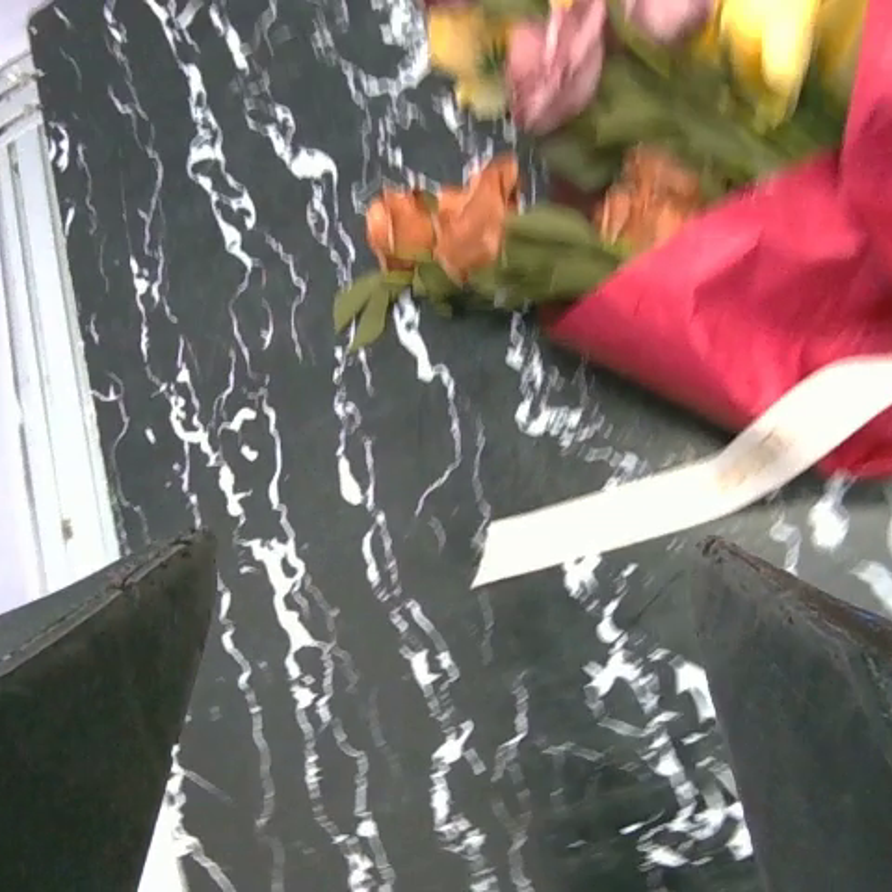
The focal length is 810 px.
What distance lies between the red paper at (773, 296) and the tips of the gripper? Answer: 20.5 cm.
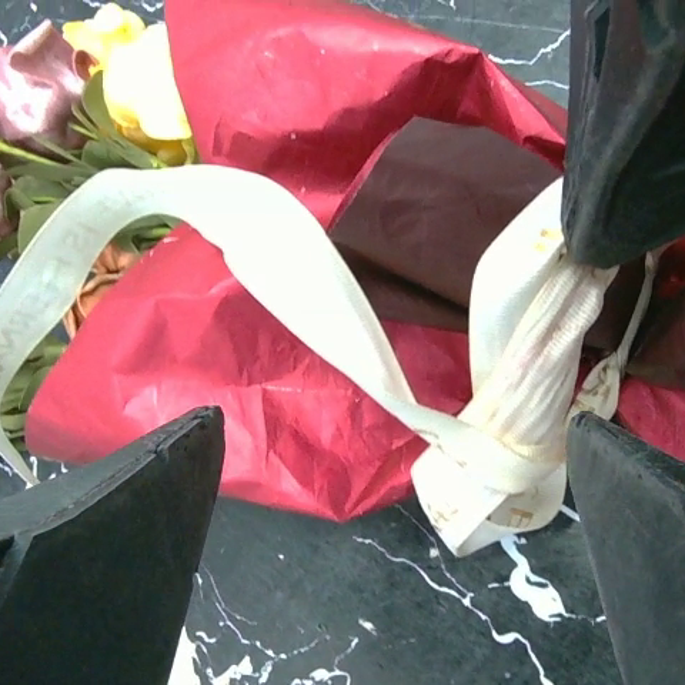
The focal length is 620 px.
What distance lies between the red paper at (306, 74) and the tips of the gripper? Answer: 11.2 cm.
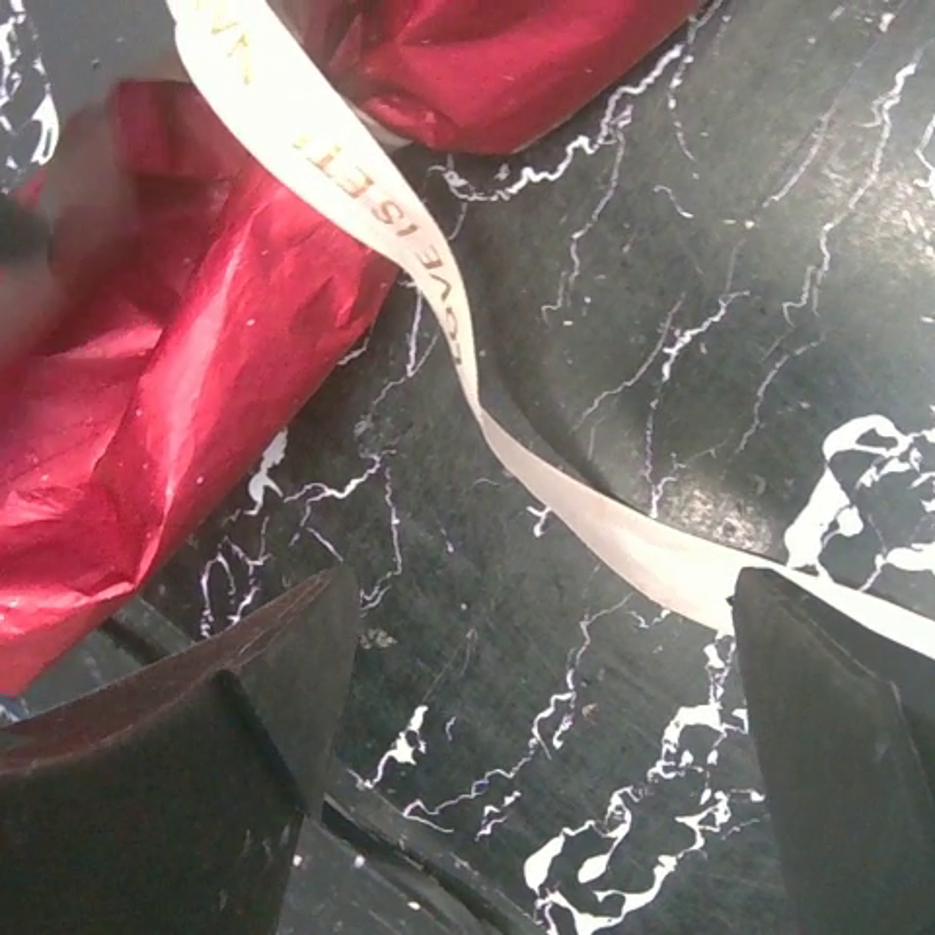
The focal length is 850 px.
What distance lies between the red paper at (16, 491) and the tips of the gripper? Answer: 15.5 cm.
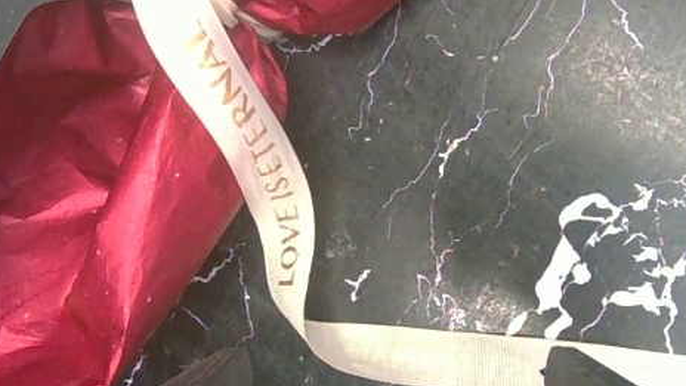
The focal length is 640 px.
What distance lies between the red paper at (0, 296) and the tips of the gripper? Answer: 14.4 cm.
